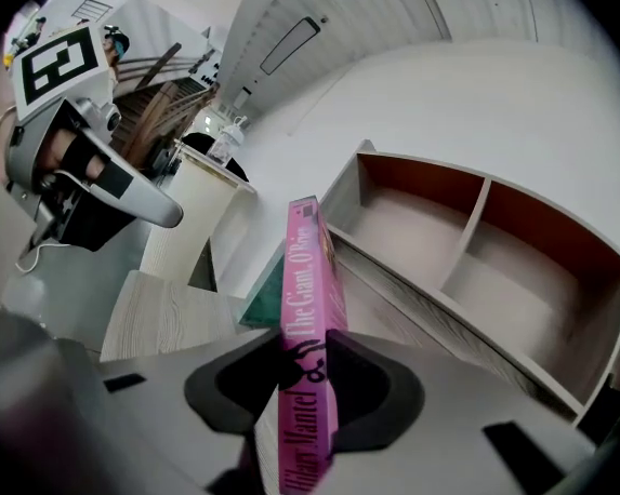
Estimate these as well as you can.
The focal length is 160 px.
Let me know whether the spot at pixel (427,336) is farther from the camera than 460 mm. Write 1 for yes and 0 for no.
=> 0
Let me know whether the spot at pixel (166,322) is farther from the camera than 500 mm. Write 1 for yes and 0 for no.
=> 0
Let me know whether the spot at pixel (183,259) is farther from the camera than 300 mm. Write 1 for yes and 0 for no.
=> 1
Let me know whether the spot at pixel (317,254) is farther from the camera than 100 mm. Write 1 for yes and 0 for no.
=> 1
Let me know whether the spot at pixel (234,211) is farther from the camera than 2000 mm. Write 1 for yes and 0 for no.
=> 0
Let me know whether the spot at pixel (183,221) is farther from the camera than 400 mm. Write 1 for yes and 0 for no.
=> 1
